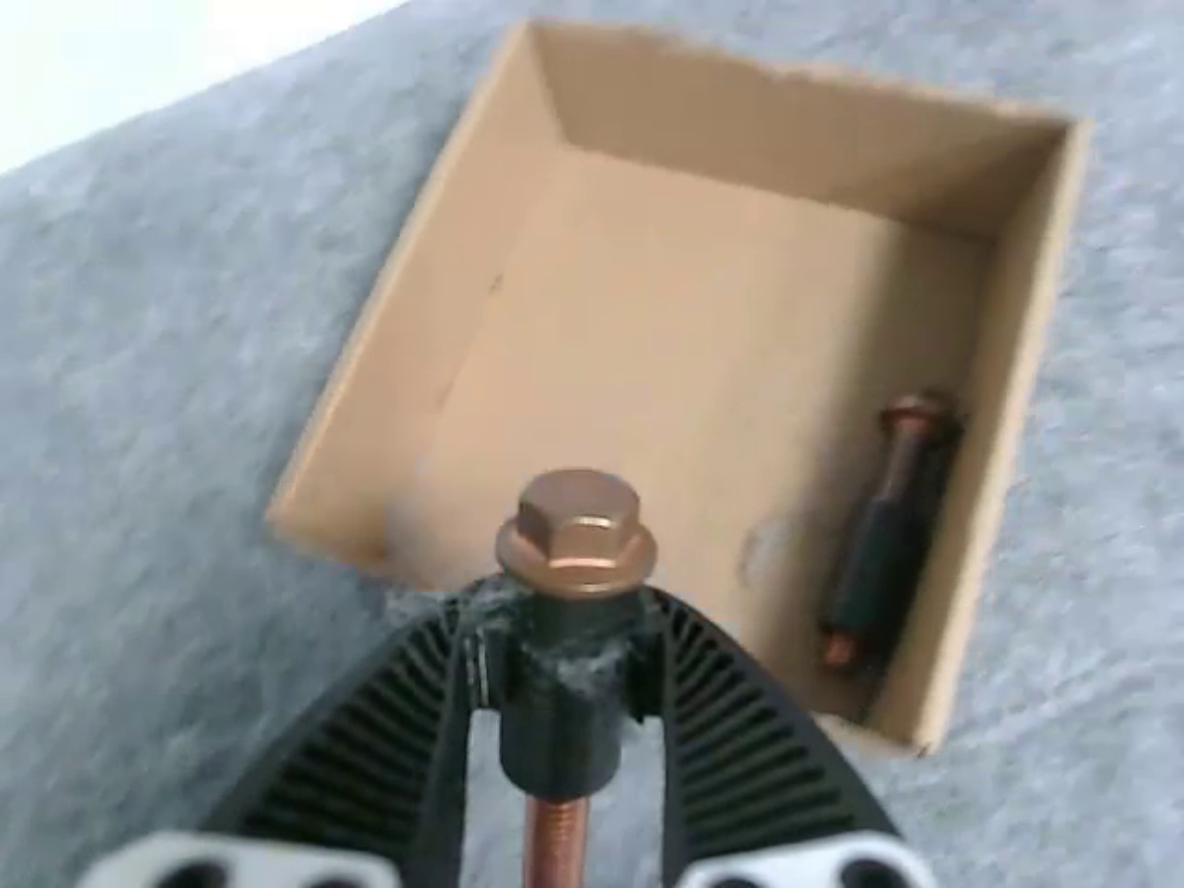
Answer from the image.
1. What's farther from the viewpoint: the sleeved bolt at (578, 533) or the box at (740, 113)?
The box.
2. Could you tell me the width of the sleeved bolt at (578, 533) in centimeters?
1.9 centimetres.
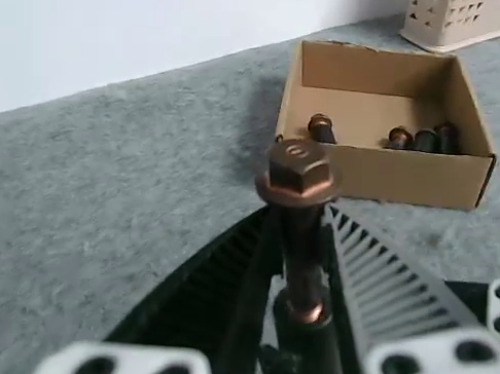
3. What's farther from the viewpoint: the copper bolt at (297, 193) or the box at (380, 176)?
The box.
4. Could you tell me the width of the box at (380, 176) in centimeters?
15.3 centimetres.
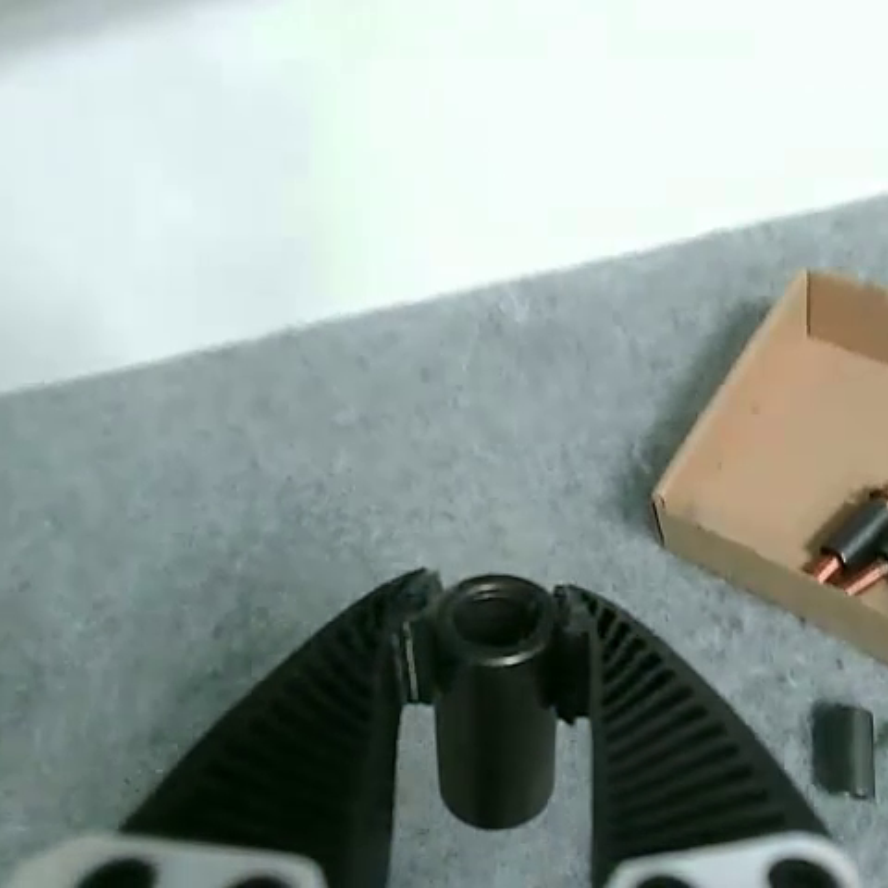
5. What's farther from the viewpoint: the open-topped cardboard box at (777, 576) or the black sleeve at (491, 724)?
The open-topped cardboard box.
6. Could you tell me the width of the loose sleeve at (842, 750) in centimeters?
2.5 centimetres.
